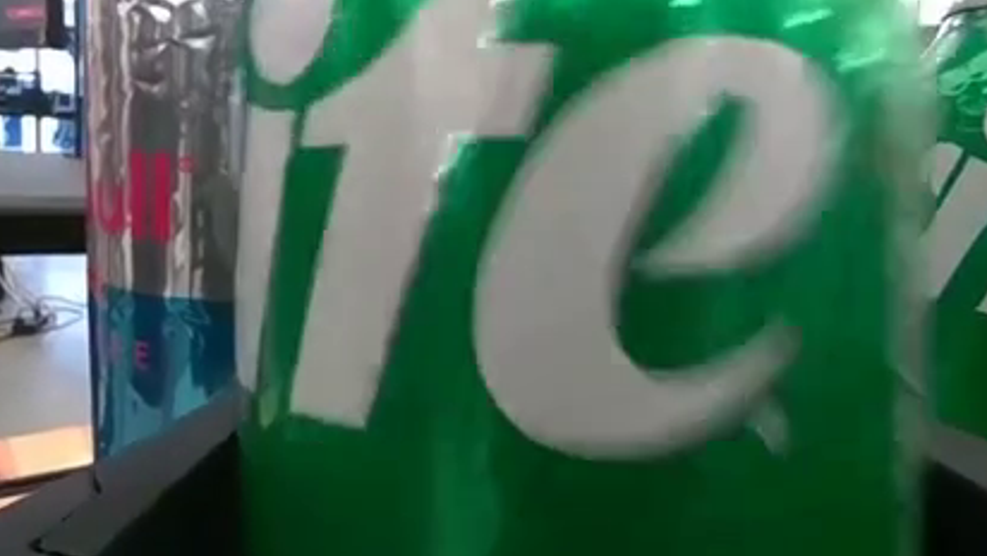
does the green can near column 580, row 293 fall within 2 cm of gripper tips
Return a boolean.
false
